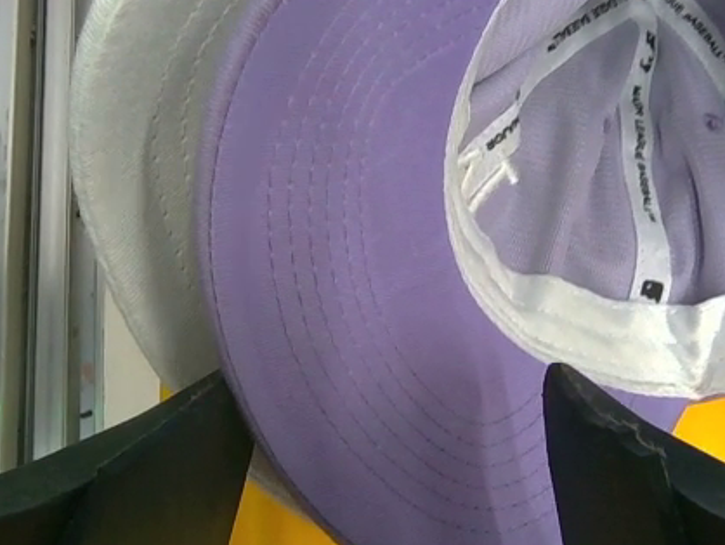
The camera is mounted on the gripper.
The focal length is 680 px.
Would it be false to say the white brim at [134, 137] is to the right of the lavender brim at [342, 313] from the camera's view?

yes

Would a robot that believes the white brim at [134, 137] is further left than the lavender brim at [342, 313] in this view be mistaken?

no

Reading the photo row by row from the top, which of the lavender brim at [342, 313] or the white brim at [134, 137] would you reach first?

the white brim

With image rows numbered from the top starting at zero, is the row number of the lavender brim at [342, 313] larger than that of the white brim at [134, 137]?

yes

